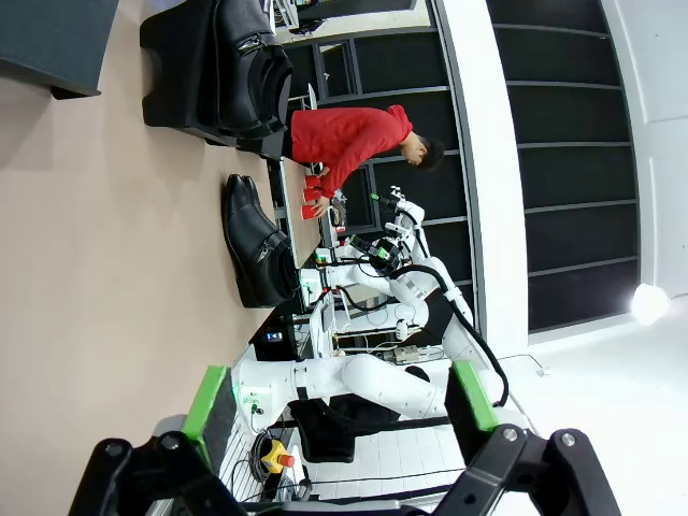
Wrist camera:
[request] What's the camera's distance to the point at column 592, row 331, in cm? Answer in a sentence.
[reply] The distance from the camera to the point at column 592, row 331 is 442 cm.
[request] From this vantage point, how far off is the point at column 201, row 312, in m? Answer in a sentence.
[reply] Relative to the camera, the point at column 201, row 312 sits at a depth of 0.58 m.
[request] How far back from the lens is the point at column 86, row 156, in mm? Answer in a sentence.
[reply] The depth of the point at column 86, row 156 is 329 mm.
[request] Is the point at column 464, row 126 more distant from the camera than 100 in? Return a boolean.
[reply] true
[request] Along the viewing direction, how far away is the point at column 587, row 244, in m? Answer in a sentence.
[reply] Along the camera's viewing axis, the point at column 587, row 244 is 4.32 m out.
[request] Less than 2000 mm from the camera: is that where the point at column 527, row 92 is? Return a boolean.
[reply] false
